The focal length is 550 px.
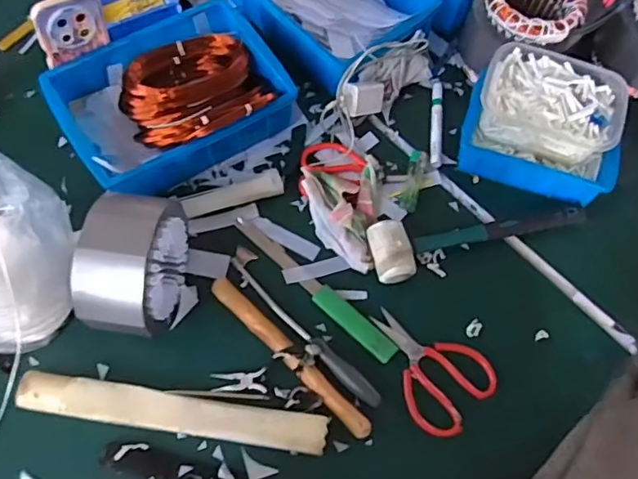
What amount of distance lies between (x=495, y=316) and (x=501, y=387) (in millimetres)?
83

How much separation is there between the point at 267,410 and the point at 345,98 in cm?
40.6

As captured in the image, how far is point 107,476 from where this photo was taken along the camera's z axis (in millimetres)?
586

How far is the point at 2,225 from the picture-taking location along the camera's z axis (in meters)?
0.523

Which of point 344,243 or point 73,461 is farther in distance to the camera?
point 344,243

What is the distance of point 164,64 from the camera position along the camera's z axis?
0.744m

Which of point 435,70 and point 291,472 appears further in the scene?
point 435,70

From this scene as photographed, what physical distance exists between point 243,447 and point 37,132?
0.519 metres

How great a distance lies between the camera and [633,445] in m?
1.302

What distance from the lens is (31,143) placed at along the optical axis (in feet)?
2.521

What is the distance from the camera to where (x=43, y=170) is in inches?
29.62

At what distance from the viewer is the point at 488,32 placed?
2.421 ft

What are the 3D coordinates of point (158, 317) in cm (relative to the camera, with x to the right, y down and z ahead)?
(-17.6, 8.6, 60.8)

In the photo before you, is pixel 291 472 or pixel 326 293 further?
pixel 326 293

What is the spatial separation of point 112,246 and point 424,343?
36.3 cm

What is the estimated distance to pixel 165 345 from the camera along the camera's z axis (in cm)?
66.3

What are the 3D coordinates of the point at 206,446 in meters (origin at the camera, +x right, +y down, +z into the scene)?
(-0.123, 0.227, 0.608)

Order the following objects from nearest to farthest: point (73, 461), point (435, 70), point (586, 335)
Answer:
point (73, 461) → point (586, 335) → point (435, 70)

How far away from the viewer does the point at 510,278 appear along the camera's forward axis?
68.7cm

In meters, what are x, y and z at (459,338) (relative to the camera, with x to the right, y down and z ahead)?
(0.168, 0.118, 0.658)

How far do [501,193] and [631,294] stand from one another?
0.264 metres

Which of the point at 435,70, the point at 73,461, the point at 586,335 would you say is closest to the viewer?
the point at 73,461

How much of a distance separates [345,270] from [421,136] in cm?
23.0
